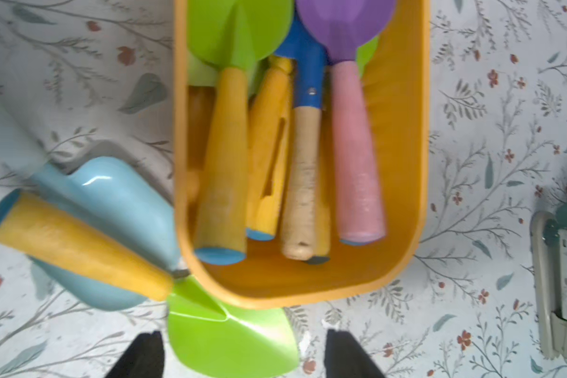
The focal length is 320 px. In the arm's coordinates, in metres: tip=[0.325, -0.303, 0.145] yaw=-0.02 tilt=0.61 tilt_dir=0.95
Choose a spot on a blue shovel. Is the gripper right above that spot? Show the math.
Blue shovel: at (106, 199)
Where the gripper would land: (168, 252)
Offset right in the image ≈ -0.039 m
Offset up in the image ≈ 0.034 m
Image right, in the arm's axes = (cos(yaw), sin(yaw)) = (cos(-0.02), sin(-0.02)) = (1.000, -0.020)
Image up, in the arm's axes = (-sin(yaw), cos(yaw)) = (0.020, 1.000)
Move = offset right * image right + offset up * image up = -0.039 * (1.000, -0.020) + 0.034 * (0.020, 1.000) = (-0.038, 0.035) m
New position = tip + move = (0.325, -0.303) + (-0.038, 0.035) = (0.287, -0.268) m
Distance to move = sqrt((-0.038)^2 + 0.035^2) = 0.052 m
Lined up (within 0.02 m)? 0.052 >= 0.02, so no
